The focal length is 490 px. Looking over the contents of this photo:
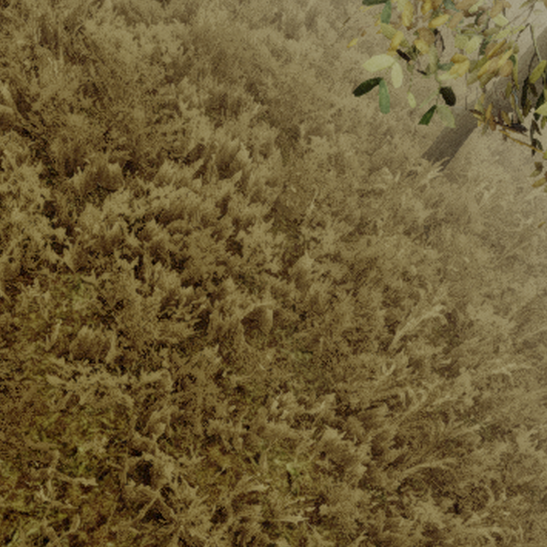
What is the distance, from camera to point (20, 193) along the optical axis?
3645 mm

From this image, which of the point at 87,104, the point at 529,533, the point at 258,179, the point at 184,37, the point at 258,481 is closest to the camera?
the point at 258,481

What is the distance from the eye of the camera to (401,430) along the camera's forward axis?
3.70 metres

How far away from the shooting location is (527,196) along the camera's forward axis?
6327 mm

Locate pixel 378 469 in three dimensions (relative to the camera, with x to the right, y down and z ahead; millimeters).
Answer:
(806, 1490, 3551)

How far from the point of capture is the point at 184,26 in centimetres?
561

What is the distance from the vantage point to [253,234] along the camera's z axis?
410 centimetres

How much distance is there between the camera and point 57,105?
170 inches

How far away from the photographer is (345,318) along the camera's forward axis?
3.80 meters

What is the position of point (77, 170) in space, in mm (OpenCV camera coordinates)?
(-1532, -808, 4355)

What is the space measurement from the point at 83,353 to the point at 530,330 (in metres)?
4.53

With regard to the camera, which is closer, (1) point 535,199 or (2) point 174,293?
(2) point 174,293

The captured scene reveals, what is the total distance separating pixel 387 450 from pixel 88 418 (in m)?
2.12

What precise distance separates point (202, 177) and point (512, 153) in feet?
16.8

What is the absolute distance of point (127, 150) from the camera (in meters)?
4.54

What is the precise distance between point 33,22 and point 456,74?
4216 millimetres

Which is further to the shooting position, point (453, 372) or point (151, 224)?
point (453, 372)

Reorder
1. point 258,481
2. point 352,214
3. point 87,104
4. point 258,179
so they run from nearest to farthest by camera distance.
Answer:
point 258,481, point 87,104, point 258,179, point 352,214

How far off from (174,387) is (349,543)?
170 cm

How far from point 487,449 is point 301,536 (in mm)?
1947

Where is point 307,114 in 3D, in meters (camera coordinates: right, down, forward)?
(0.42, -1.72, 5.61)

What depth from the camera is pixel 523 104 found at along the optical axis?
234 centimetres
